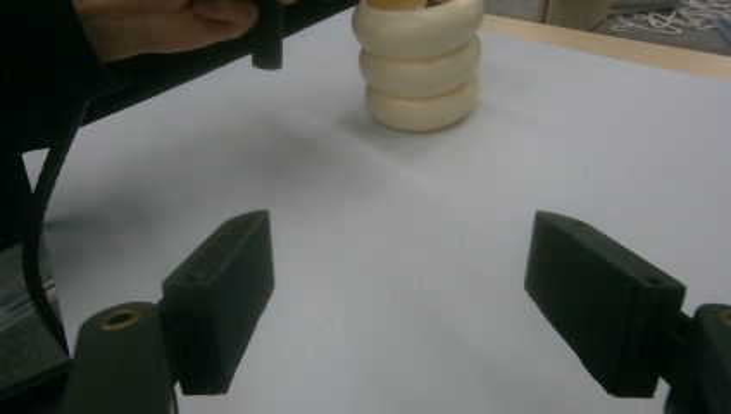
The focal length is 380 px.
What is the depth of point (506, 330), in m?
0.193
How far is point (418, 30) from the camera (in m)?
0.261
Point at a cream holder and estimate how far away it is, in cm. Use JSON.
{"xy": [418, 38], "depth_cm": 26.5}
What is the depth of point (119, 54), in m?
0.247
